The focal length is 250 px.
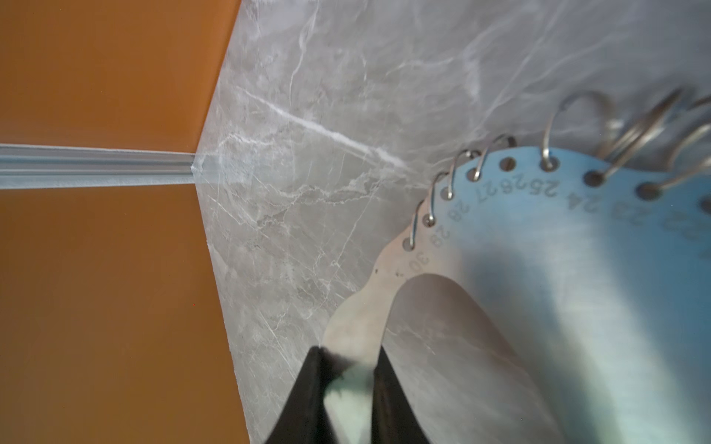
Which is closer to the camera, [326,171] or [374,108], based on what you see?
[374,108]

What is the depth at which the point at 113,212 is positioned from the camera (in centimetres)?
40.4

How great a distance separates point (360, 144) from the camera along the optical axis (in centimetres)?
14.0

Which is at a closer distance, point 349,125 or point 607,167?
point 607,167

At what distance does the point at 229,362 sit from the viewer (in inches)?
16.44

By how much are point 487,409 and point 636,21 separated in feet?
0.42

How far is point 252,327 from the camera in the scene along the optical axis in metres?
0.30

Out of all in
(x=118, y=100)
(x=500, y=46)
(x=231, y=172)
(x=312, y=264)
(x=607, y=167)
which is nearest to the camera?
(x=607, y=167)

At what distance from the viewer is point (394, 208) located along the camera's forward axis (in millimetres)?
128

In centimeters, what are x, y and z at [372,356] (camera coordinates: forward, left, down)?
(8.1, -0.8, 4.2)

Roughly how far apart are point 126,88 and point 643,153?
1.481 feet

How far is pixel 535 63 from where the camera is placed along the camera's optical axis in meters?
0.08

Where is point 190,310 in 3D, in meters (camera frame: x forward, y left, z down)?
(0.416, 0.259, 0.146)

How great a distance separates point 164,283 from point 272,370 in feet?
0.87

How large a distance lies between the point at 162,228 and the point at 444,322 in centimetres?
48.8

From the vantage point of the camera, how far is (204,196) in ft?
1.30

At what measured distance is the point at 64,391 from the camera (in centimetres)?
31.4
